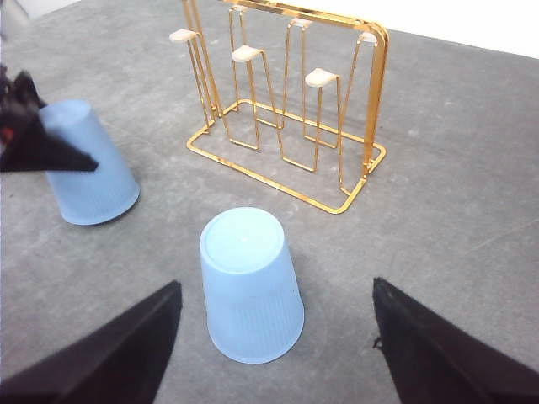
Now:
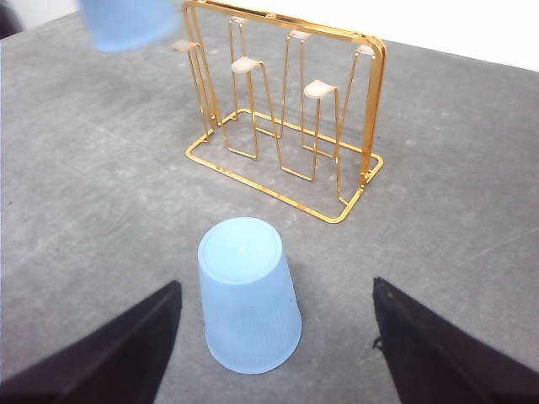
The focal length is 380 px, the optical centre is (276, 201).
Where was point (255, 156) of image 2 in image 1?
[256, 147]
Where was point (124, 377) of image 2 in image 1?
on the gripper
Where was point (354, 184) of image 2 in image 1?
[357, 175]
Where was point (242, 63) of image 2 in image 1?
[242, 52]
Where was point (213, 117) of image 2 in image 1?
[214, 108]
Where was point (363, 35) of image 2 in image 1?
[365, 22]
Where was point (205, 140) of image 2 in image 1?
[206, 131]
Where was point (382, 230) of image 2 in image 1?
[385, 220]
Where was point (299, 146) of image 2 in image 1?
[300, 136]
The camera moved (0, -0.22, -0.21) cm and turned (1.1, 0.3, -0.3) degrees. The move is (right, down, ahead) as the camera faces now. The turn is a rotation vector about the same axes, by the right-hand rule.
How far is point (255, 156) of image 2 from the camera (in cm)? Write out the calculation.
Match in image 1: (256, 147)
Lens distortion: small
Without the rotation = (256, 147) rotated by (-1.1, -0.3, 0.3) degrees = (254, 154)
Disparity in y = 154 − 156 = -2 px, too small to triangulate
Depth ≈ 48.5 cm
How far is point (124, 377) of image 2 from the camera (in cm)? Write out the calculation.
Match in image 1: it moves with the camera, so can't triangulate
Depth ≈ 8.5 cm
